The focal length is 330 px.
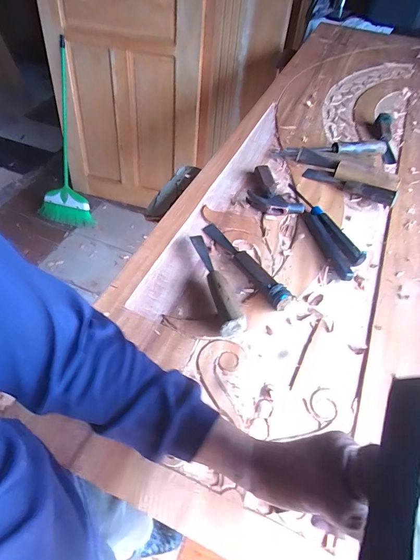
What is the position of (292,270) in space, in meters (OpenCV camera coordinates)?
(0.142, -0.016, 0.575)

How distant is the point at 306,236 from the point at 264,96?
23.59 inches

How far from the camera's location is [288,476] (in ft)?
0.910

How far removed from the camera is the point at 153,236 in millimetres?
612

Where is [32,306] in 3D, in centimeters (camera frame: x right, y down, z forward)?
(-15.1, 2.2, 28.4)

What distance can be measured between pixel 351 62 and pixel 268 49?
37.4 centimetres

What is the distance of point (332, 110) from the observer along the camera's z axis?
3.049 ft

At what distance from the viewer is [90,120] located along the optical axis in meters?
1.785

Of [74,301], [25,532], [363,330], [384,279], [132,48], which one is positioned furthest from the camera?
[132,48]

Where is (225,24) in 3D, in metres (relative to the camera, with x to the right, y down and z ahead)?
(0.067, -1.083, 1.413)

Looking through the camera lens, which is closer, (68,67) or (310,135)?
(310,135)

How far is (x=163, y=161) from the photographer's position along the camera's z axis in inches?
69.79

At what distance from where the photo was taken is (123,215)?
1958mm

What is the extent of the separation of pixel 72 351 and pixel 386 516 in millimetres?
287

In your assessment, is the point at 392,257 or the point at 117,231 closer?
the point at 392,257

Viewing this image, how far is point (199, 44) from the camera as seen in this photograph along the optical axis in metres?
1.318

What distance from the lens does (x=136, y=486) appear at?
0.369 m

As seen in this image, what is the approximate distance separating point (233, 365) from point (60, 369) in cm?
23.0

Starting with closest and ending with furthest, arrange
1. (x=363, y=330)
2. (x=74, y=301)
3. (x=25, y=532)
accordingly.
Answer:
(x=25, y=532) < (x=74, y=301) < (x=363, y=330)

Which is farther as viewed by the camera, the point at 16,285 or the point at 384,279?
the point at 384,279

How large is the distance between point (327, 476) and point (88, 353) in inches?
9.56

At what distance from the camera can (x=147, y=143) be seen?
69.75 inches

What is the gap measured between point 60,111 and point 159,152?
625 millimetres
